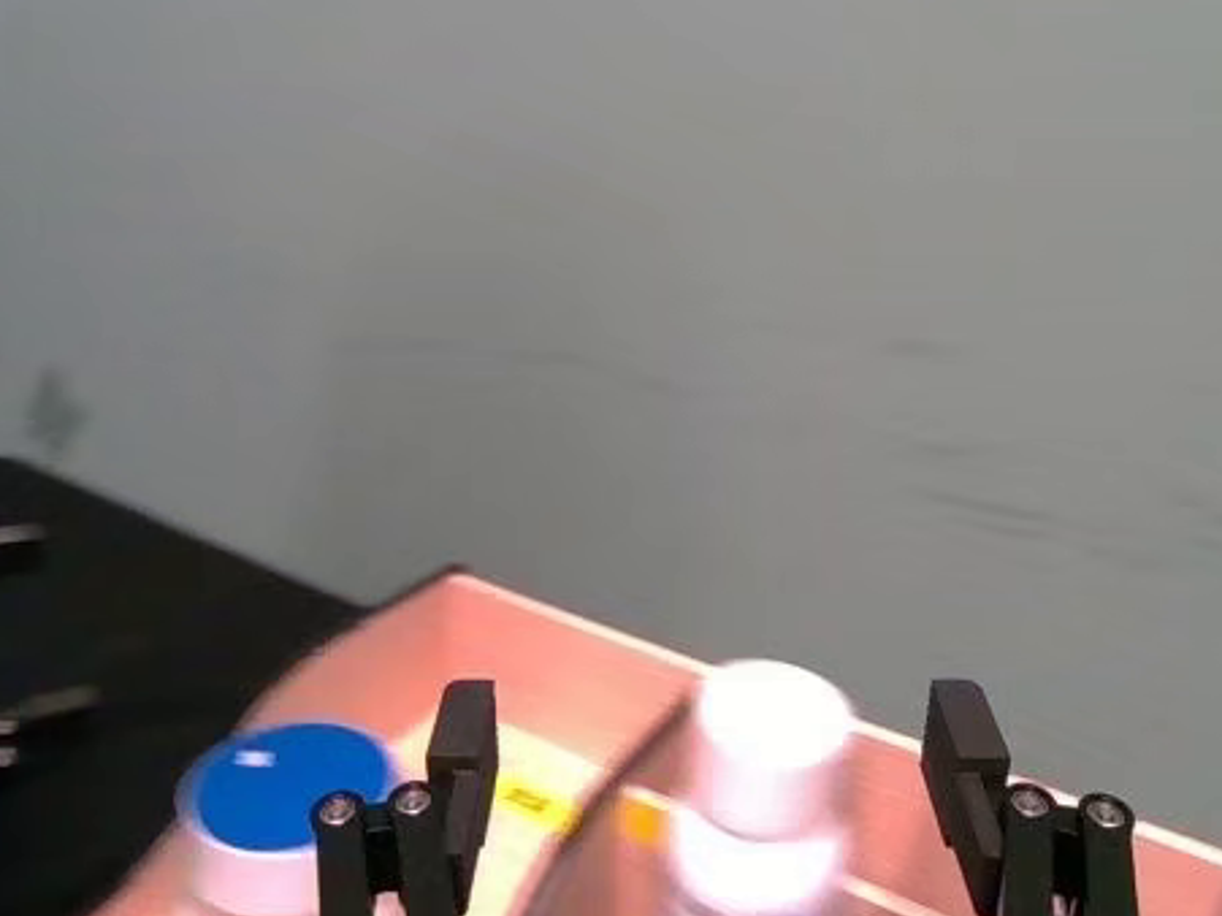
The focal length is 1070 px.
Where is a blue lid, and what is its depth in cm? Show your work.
Position in the image: (256, 784)
Edges: (179, 809), (392, 767)
Size in the image = √((392 − 179)² + (809 − 767)²) = 217 px
Real size ≈ 5.2 cm
Distance = focal length × real size / size in the image = 1070 × 5.2 / 217 = 25.6 cm
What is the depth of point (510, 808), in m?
0.357
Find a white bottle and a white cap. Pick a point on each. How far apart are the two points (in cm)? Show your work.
White bottle: pixel (757, 825), depth ≈ 23.2 cm
White cap: pixel (773, 727), depth ≈ 23.6 cm
Offset across the image ≈ 2.0 cm
Depth offset = 23.6 − 23.2 = 0.4 cm
Distance = √(offset across the image² + depth offset²) = √(2.0² + 0.4²) = 2.0 cm
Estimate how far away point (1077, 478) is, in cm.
41.2
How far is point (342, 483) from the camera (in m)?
0.623
